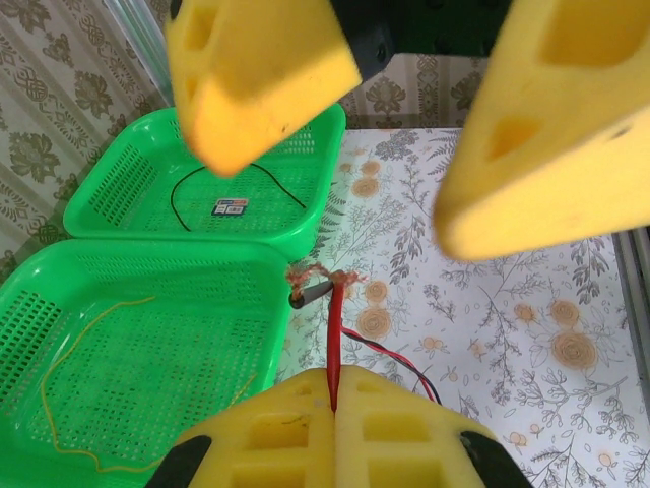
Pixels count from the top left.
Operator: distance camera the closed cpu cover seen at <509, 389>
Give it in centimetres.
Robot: not in the image
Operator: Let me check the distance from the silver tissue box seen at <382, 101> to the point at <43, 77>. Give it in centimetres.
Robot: silver tissue box not visible
